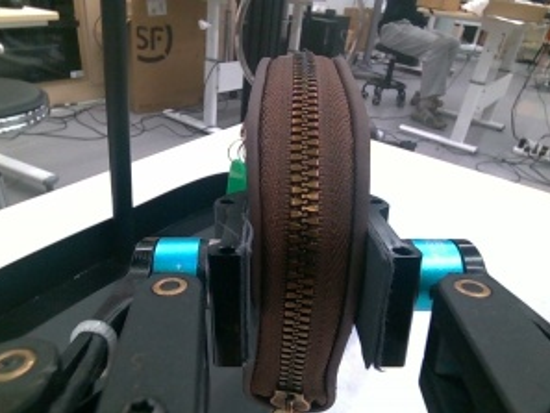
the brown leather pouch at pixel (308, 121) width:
24 mm.
